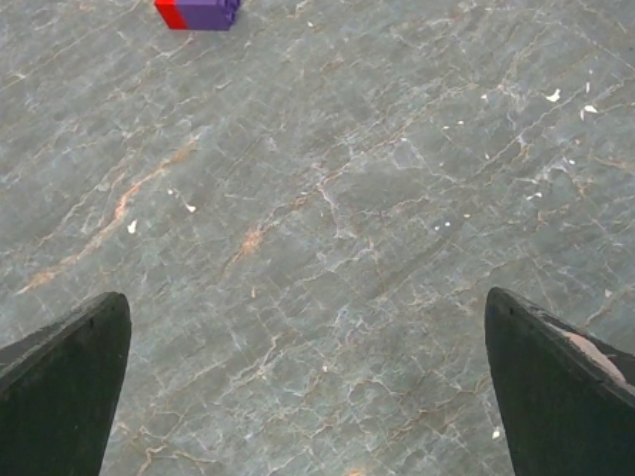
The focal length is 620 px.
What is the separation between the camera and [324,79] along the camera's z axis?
0.469 metres

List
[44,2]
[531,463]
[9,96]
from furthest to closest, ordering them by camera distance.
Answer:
1. [44,2]
2. [9,96]
3. [531,463]

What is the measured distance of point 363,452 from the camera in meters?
0.360

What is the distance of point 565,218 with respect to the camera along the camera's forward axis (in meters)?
0.386

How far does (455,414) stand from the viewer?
357mm

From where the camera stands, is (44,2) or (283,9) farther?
(44,2)

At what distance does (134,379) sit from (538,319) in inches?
13.55

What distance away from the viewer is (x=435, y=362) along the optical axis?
371mm

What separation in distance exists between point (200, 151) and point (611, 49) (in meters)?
0.303

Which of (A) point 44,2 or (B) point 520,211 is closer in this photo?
(B) point 520,211

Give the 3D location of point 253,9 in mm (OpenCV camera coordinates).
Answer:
(-54, -192, 514)

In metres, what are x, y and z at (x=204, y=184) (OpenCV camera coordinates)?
(-0.084, -0.040, 0.457)

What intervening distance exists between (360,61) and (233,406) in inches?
10.52

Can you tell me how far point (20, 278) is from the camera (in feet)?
1.523

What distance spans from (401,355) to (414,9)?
269 millimetres

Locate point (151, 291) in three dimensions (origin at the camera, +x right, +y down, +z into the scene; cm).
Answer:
(-11.7, 3.8, 43.3)

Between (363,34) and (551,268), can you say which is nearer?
(551,268)

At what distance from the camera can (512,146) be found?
1.354ft

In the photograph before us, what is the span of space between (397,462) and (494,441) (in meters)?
0.056

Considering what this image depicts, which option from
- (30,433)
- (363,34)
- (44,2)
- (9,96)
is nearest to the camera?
(30,433)

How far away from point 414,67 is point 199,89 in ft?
0.565

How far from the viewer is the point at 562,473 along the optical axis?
0.105 metres

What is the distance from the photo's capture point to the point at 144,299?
0.432 meters
